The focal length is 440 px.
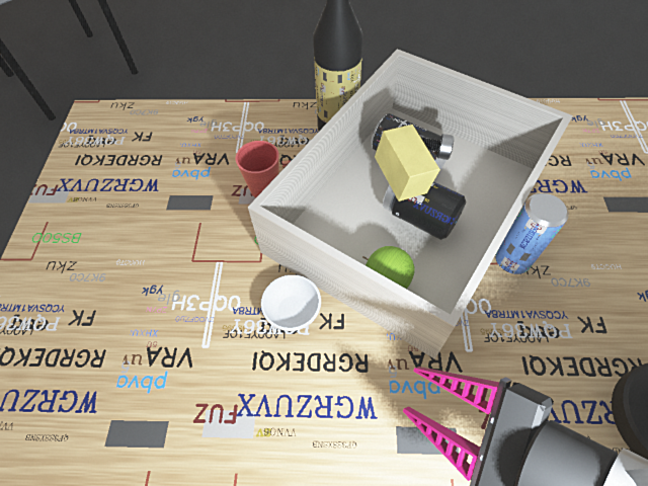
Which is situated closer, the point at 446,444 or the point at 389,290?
the point at 446,444

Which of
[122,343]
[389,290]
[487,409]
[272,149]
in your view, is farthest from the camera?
[272,149]

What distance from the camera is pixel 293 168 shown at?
0.62m

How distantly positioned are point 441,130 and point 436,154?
134mm

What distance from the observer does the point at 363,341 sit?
61.2 cm

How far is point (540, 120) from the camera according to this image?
0.69 m

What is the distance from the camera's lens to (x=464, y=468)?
0.39 m

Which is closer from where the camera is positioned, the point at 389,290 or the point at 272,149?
the point at 389,290

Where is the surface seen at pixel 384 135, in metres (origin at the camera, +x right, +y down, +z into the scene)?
(0.084, -0.151, 0.619)

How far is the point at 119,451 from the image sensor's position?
1.794 feet

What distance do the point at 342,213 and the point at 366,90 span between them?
19.8 centimetres

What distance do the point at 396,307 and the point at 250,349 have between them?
212 millimetres

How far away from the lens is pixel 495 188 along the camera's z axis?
0.74 metres

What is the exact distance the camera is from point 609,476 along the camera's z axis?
294 mm

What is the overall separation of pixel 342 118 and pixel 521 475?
0.52m

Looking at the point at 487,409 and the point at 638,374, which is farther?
the point at 638,374

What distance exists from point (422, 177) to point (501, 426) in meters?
0.34

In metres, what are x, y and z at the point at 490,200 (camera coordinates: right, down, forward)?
(0.274, -0.069, 0.728)

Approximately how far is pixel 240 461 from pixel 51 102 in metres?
1.81

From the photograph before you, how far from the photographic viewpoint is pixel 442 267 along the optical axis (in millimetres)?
666

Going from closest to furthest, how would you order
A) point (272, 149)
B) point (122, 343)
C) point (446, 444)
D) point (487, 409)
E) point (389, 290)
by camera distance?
point (487, 409) < point (446, 444) < point (389, 290) < point (122, 343) < point (272, 149)

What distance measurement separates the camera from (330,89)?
0.71 meters

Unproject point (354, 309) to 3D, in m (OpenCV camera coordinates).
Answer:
(0.044, 0.095, 0.634)
